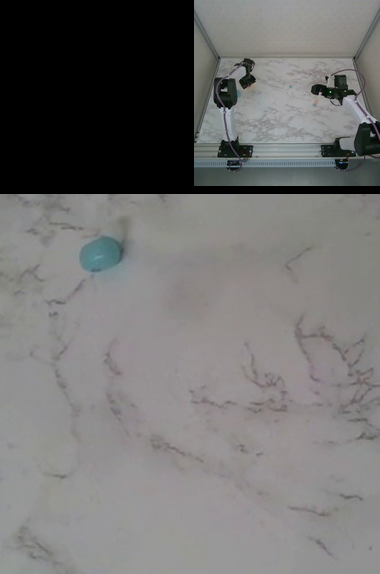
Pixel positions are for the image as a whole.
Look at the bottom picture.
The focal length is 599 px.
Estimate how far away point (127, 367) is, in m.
0.288
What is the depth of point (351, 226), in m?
0.237
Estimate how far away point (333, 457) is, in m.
0.227
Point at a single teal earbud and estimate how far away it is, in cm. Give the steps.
Position in the image: (102, 254)
Edge pixels: (82, 263), (121, 244)
Span in pixels = √((121 − 82)² + (263 − 244)²) = 43 px
Physical span ≈ 2.2 cm
Depth = focal length × physical span / span in pixels = 599 × 2.2 / 43 = 30.6 cm
